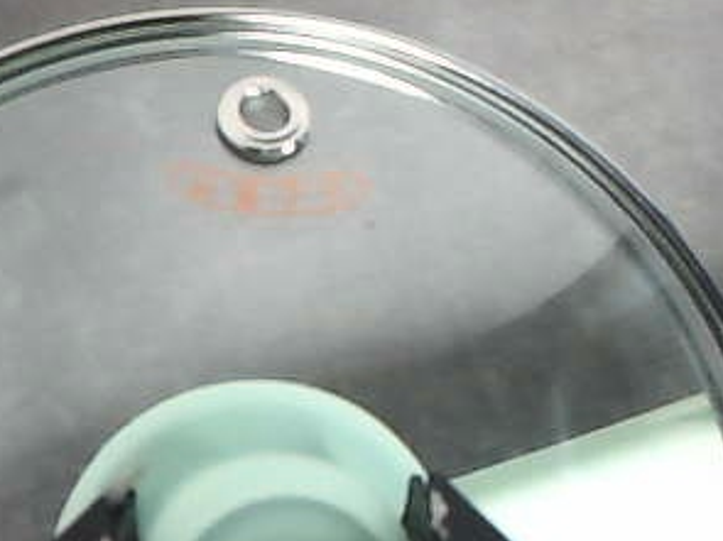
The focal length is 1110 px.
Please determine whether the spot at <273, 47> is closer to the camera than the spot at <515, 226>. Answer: Yes
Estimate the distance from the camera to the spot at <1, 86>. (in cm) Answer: 14.6 centimetres
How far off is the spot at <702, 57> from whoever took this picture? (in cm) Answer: 40.9 centimetres
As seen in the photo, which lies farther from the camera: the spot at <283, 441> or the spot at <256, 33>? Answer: The spot at <256, 33>
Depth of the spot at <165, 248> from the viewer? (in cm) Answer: 34.7 centimetres
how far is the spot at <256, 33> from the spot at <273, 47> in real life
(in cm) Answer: 0.3 centimetres
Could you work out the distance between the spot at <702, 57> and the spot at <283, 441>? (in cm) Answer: 33.8 centimetres
